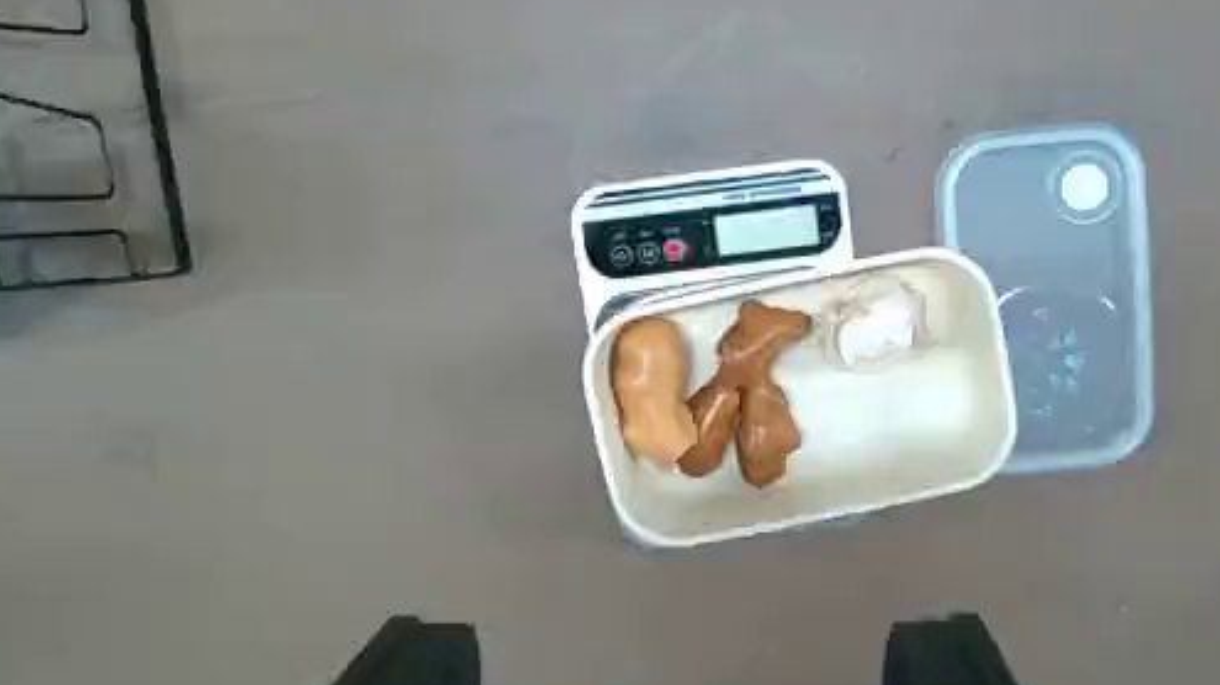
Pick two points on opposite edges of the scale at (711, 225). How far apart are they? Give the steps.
Actual size ≈ 14.8 cm
Edges: (578, 258), (848, 218)
Size in pixels = sqrt((848 - 578)^2 + (258 - 218)^2) = 273 px
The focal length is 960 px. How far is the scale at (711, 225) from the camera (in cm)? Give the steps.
Depth = focal length * actual size / size in pixels = 960 * 14.8 / 273 = 52.0 cm
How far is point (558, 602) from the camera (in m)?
0.57
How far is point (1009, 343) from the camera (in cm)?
54.1
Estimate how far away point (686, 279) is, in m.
0.52
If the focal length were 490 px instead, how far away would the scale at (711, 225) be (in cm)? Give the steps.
Depth = focal length * actual size / size in pixels = 490 * 14.8 / 273 = 26.6 cm
